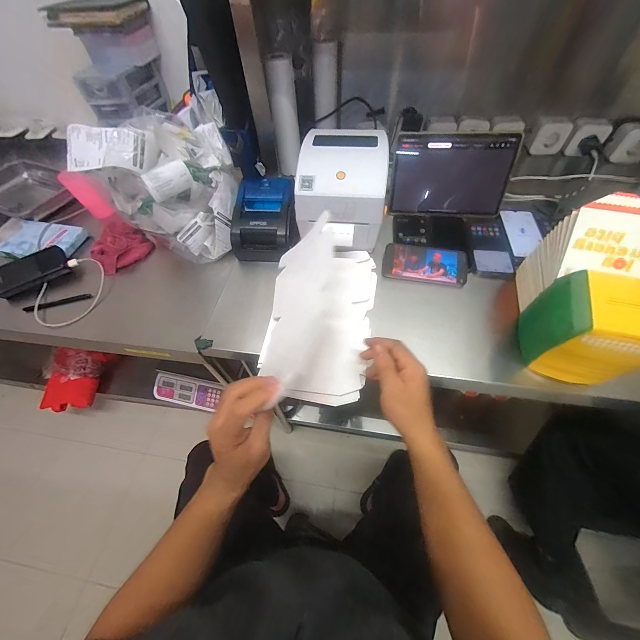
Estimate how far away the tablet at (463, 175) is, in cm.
62.7
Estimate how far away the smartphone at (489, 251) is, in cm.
60.5
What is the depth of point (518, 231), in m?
0.612
